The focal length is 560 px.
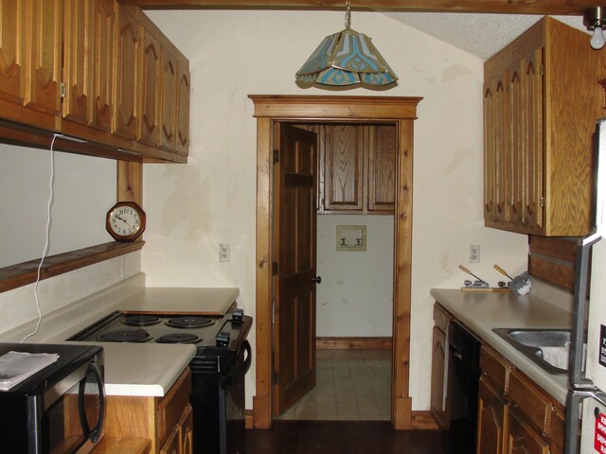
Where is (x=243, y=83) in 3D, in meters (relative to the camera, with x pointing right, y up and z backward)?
(-0.37, 0.91, -3.58)

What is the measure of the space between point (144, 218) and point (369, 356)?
274cm

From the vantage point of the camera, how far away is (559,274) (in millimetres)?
3176

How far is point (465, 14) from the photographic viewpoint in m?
3.06

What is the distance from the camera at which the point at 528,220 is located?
276 cm

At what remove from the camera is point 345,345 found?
5465 millimetres

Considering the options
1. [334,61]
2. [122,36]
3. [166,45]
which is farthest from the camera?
[166,45]

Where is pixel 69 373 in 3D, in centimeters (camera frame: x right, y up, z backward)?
(-58, -36, -140)

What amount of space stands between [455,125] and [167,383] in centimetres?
258

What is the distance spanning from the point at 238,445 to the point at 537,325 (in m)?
1.54

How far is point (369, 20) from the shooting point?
3.56 metres

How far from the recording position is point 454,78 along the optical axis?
11.8 feet

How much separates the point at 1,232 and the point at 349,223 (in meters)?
3.09

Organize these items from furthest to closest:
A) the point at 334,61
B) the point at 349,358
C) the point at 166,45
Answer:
the point at 349,358, the point at 166,45, the point at 334,61

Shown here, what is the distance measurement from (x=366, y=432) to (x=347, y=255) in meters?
2.12

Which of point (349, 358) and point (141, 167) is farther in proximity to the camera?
point (349, 358)

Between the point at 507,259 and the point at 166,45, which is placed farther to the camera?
the point at 507,259

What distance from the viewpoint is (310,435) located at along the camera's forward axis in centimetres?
355

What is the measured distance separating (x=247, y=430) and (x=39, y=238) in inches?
68.3

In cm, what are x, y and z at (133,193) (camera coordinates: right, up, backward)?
(-106, 21, -351)

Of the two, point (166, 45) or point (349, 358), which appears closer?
point (166, 45)

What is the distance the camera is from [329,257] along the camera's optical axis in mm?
5449

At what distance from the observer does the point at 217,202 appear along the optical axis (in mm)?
3607
